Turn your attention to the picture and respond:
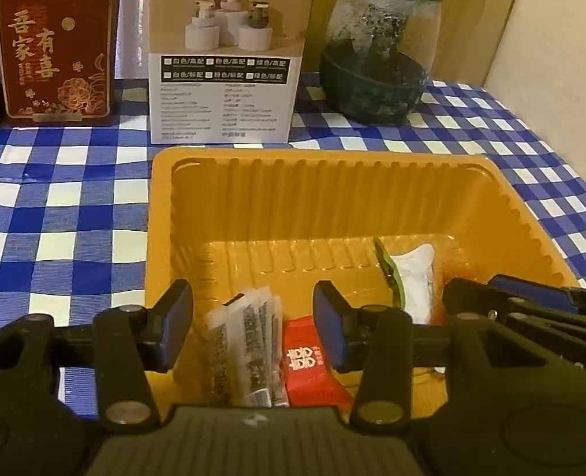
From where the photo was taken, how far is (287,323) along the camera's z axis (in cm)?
26.3

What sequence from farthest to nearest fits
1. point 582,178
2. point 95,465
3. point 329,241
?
point 582,178, point 329,241, point 95,465

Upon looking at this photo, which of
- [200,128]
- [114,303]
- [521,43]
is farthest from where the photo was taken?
[521,43]

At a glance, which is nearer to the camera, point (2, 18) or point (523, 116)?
point (2, 18)

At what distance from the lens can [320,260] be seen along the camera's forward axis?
0.321m

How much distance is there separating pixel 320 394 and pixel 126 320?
6.07 inches

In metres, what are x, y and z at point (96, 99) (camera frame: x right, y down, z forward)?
(-0.183, -0.127, 0.357)

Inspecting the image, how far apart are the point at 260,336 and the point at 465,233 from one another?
214 mm

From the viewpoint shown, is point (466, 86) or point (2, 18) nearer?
point (2, 18)

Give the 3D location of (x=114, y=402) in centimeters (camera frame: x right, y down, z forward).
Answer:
(-2.9, 2.8, 6.4)

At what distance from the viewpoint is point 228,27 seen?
1.033ft

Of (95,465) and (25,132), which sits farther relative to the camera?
(25,132)

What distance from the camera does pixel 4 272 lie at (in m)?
0.246

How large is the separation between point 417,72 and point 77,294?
38.9 cm

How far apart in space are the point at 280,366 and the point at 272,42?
25.6cm

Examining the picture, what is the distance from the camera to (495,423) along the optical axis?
59mm

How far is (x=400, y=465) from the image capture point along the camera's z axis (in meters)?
0.054

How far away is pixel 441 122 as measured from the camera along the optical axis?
1.699ft

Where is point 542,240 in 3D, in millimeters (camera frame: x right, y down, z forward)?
(185, 7, 281)

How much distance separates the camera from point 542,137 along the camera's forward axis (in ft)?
1.848

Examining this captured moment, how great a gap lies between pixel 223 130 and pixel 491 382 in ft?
1.181

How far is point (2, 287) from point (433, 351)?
26.5 cm

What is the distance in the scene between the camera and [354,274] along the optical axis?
318 millimetres
